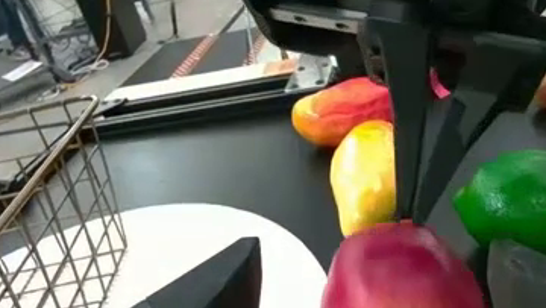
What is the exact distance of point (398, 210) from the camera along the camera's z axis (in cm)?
19.6

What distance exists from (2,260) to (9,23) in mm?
4112

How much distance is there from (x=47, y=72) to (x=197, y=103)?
3716 mm

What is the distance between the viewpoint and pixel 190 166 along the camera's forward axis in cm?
50.8

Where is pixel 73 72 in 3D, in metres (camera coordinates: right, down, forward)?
(-1.501, -0.619, 3.958)

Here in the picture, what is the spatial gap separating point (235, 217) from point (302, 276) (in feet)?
0.322

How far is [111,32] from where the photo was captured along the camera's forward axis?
13.389 feet

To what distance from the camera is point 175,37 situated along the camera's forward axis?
13.917 ft

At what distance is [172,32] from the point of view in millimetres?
4356

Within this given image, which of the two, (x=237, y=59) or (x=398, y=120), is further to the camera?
(x=237, y=59)

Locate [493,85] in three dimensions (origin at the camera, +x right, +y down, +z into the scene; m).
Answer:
(0.085, -0.026, 0.181)

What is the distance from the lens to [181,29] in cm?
440.6

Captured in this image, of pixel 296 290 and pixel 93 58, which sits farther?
pixel 93 58

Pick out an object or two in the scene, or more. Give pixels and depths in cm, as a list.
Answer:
- pomegranate (404, 305): 19.0 cm

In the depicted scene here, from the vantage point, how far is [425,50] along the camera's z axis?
187 millimetres

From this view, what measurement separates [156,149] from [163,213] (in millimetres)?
141

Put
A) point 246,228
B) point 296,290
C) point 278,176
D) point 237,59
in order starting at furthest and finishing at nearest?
point 237,59
point 278,176
point 246,228
point 296,290

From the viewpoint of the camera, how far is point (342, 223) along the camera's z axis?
1.087 feet
